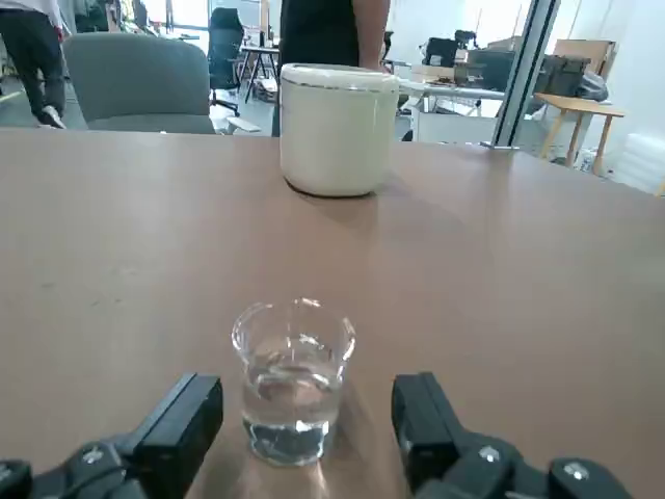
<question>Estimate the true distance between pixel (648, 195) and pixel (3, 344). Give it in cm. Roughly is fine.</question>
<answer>82 cm</answer>
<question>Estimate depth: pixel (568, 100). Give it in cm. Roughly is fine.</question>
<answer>254 cm</answer>
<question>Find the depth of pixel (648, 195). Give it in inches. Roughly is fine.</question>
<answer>25 in</answer>
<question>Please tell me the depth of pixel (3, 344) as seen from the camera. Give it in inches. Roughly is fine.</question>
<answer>9 in</answer>
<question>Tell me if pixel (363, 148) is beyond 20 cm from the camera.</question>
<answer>Yes</answer>
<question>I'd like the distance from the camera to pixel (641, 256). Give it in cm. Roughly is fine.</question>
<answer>42 cm</answer>
